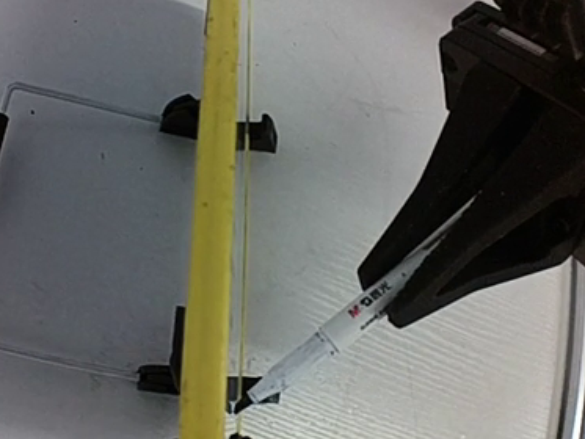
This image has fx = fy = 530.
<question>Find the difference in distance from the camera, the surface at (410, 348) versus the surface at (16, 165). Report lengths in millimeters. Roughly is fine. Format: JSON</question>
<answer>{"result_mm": 52}</answer>
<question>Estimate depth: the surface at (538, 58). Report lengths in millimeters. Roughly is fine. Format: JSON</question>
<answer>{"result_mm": 161}</answer>
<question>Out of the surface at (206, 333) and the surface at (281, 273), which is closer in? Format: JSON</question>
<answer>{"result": "surface at (206, 333)"}</answer>
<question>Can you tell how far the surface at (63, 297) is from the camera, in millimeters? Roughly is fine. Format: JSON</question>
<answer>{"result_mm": 263}</answer>
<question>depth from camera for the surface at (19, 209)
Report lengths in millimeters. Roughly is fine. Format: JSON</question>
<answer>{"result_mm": 269}</answer>
